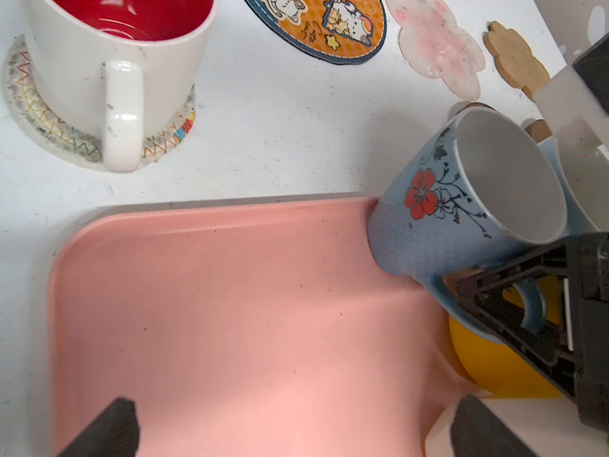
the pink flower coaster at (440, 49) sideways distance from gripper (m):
right by 0.17
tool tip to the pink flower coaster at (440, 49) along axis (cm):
40
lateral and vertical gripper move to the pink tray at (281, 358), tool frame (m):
left by 0.01 / down by 0.09
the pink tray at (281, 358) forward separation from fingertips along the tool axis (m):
0.09
